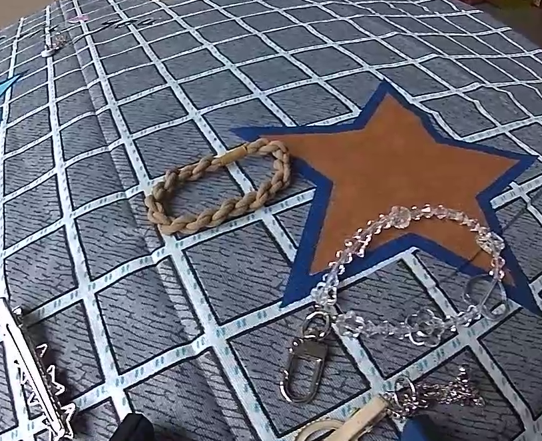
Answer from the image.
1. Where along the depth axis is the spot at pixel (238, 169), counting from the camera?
Approx. 19.0 cm
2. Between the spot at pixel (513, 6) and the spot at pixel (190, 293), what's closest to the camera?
The spot at pixel (190, 293)
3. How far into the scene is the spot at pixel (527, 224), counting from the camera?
Approx. 16.8 cm
